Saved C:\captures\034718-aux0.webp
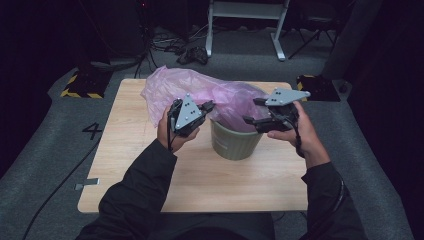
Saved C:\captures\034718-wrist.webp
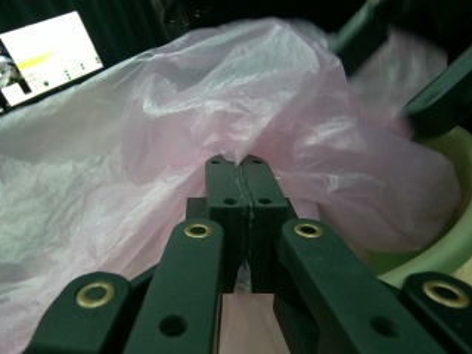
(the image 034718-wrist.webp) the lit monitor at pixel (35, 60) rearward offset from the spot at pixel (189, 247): 154.7 centimeters.
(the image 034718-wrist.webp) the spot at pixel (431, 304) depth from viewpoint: 5.6 centimeters.
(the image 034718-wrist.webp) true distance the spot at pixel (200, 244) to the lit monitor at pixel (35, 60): 198.9 centimeters.
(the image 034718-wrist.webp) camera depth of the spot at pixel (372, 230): 13.0 centimeters.
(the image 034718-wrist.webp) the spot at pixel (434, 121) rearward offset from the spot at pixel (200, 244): 5.6 centimeters.
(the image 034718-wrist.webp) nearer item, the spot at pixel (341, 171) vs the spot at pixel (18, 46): The spot at pixel (341, 171).
